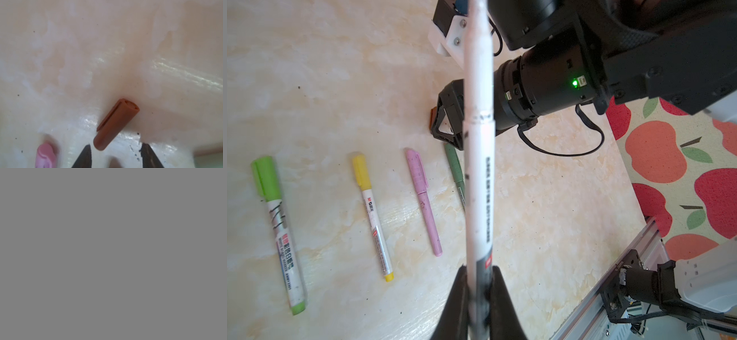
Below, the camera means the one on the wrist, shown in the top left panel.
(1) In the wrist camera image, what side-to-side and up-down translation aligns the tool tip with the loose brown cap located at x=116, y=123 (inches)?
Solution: right by 0.1 inches / up by 0.7 inches
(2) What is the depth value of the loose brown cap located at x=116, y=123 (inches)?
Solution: 3.6 inches
